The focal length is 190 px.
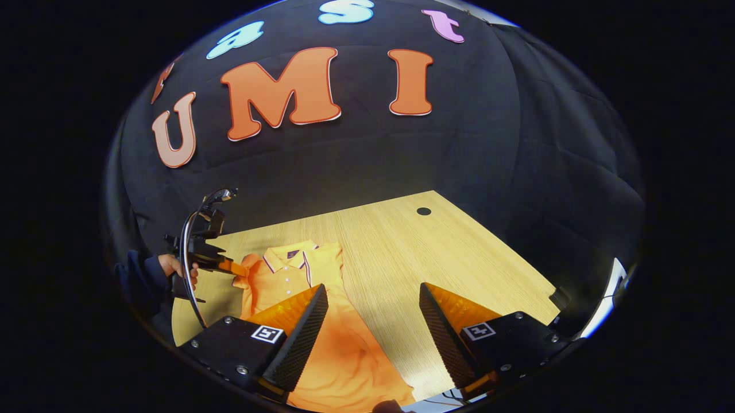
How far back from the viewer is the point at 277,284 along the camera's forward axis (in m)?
0.387

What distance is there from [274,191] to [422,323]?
613mm

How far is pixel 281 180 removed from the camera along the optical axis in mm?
563

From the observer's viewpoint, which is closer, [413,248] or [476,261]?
[476,261]

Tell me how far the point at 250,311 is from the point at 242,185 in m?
0.455

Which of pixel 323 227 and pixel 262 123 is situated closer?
pixel 262 123

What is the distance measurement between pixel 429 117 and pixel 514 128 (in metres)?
0.469

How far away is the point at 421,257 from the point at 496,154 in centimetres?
70.7

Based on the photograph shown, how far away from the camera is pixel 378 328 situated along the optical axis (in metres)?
0.285

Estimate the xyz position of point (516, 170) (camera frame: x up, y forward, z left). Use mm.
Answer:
(214, 636, -685)

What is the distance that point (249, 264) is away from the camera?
0.422 metres

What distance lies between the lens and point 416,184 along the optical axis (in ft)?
2.427

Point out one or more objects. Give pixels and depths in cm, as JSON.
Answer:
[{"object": "shirt", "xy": [293, 269], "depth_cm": 43.5}, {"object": "table", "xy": [402, 253], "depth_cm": 47.9}]

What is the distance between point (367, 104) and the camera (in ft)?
1.535

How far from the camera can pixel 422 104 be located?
1.649 ft

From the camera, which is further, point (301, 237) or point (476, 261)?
point (301, 237)

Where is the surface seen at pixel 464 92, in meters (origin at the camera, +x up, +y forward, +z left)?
(0.510, 0.485, -0.362)

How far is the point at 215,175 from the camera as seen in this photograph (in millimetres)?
460
